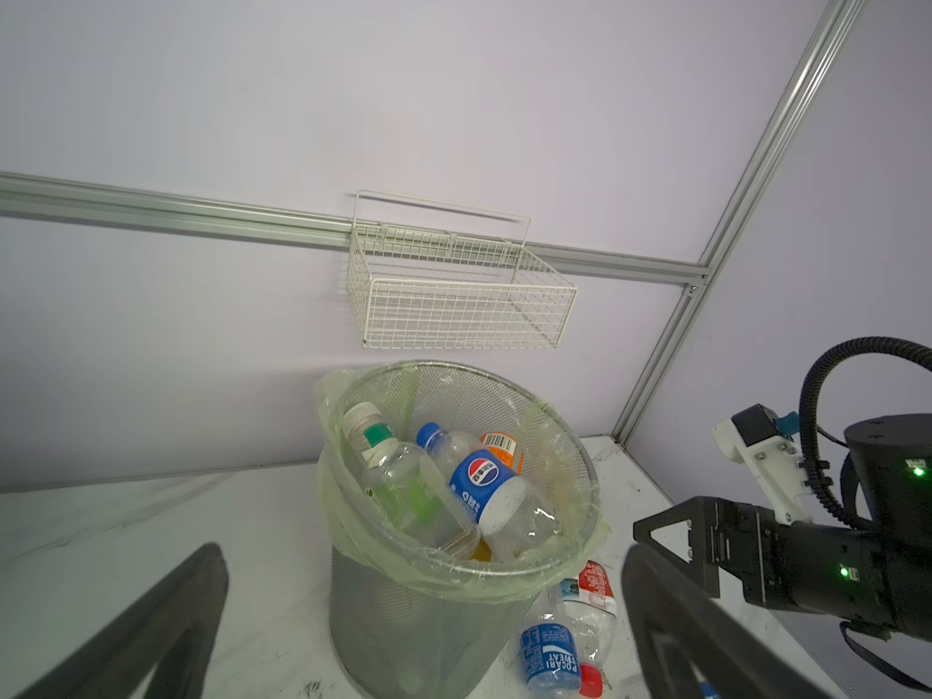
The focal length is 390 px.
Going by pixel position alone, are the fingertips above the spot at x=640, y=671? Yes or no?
yes
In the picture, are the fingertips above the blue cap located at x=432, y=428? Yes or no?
no
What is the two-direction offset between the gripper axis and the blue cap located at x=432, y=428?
right 0.003m / down 0.170m
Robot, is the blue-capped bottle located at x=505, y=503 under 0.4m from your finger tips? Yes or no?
yes
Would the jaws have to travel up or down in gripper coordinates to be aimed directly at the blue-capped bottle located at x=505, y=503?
down
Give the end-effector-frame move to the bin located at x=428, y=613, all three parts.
left 0.001m / down 0.250m / forward 0.137m
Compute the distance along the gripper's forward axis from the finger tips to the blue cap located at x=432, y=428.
0.265m
